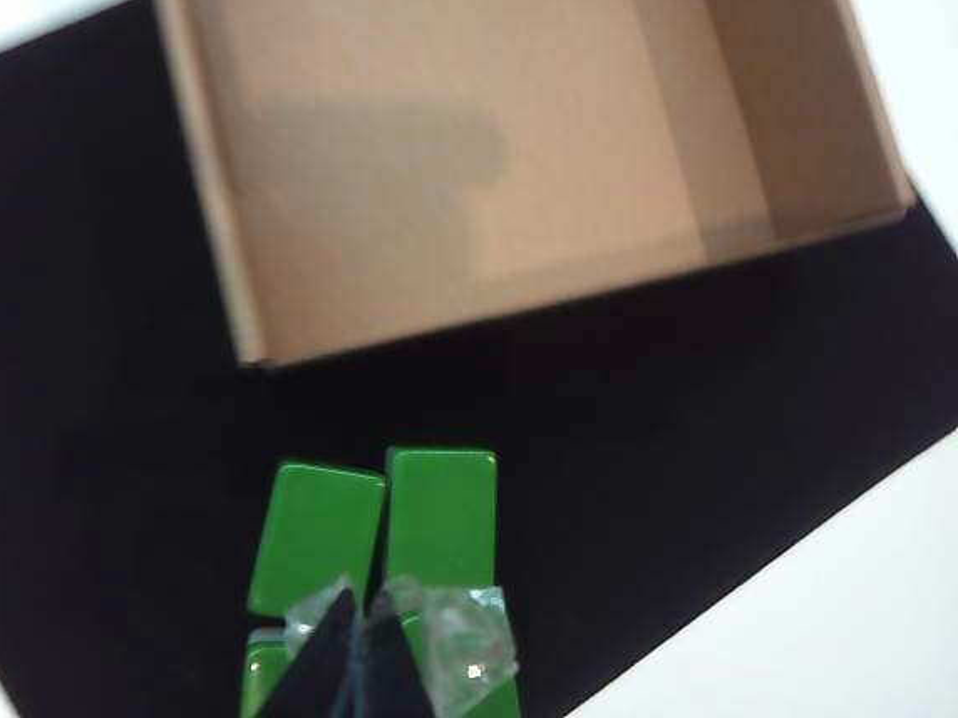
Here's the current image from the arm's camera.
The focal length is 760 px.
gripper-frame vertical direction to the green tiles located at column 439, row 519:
down
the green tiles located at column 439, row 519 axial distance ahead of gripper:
0.107m
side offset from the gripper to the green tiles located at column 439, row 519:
0.009m to the right
